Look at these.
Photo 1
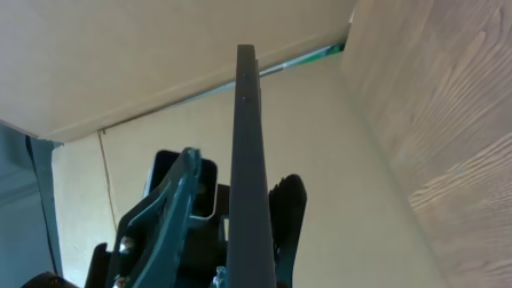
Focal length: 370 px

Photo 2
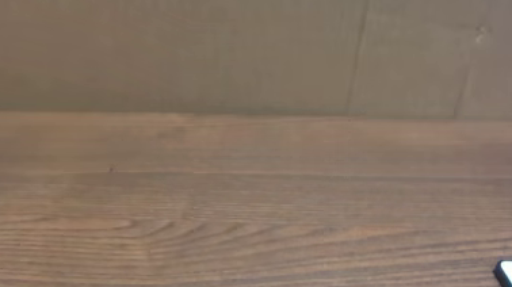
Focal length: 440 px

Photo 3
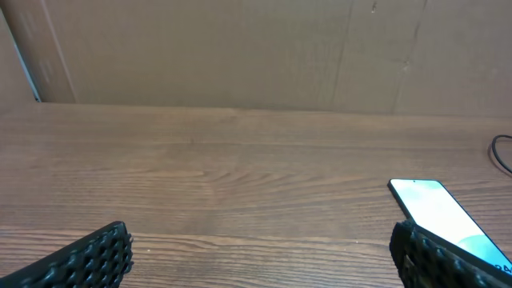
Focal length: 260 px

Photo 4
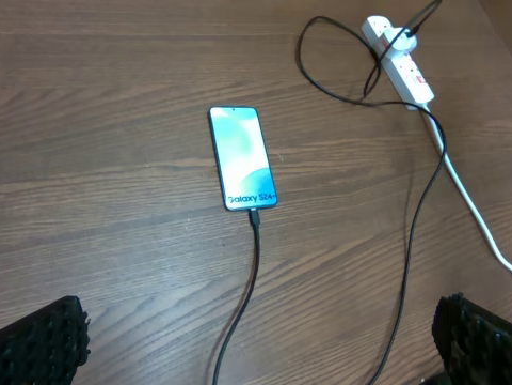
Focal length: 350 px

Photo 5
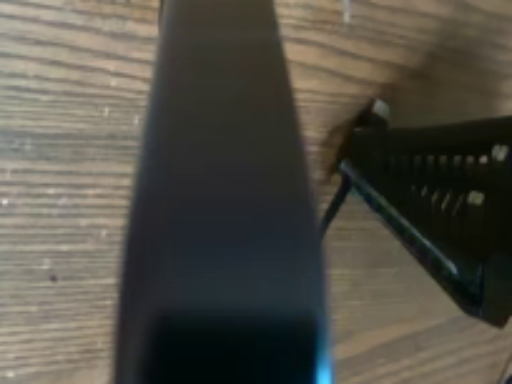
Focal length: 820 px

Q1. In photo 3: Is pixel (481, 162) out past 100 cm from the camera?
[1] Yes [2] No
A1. [2] No

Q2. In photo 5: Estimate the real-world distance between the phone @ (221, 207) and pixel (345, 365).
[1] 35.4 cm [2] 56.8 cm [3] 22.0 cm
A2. [1] 35.4 cm

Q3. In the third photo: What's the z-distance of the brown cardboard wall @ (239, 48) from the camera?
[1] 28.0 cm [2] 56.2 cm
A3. [2] 56.2 cm

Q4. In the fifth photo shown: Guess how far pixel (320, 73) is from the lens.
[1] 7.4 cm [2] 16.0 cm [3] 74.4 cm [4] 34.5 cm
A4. [4] 34.5 cm

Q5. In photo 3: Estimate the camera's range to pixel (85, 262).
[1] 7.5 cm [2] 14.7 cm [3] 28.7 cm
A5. [1] 7.5 cm

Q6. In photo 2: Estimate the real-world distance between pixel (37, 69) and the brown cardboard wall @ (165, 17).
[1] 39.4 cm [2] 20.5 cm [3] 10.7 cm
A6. [2] 20.5 cm

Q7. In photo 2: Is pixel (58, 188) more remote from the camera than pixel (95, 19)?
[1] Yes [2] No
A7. [2] No

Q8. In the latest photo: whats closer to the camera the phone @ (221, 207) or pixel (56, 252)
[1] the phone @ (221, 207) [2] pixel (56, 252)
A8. [1] the phone @ (221, 207)

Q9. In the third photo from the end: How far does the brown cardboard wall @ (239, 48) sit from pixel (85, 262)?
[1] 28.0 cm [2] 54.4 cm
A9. [2] 54.4 cm

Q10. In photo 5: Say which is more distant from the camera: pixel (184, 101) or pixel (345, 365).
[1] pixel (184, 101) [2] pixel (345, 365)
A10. [2] pixel (345, 365)

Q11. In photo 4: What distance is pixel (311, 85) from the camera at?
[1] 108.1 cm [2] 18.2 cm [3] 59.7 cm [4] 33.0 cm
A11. [3] 59.7 cm

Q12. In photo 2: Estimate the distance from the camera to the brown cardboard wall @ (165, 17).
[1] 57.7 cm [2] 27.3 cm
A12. [1] 57.7 cm

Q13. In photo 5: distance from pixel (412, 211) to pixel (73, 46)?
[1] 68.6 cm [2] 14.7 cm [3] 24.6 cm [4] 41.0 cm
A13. [2] 14.7 cm

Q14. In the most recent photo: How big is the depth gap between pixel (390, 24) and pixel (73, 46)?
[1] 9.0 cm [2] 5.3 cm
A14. [1] 9.0 cm

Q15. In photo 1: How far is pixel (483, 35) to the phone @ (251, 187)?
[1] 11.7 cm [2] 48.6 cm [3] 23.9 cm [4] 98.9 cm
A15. [2] 48.6 cm

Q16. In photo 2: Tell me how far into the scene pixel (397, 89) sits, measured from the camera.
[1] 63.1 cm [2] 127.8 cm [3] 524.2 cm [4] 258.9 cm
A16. [1] 63.1 cm

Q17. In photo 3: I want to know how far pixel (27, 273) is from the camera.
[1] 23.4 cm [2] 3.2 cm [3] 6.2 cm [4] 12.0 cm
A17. [3] 6.2 cm

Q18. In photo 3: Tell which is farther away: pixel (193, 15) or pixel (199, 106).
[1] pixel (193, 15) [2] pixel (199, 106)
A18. [2] pixel (199, 106)

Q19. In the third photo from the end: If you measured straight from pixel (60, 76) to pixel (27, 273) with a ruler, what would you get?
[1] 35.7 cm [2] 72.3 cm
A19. [2] 72.3 cm

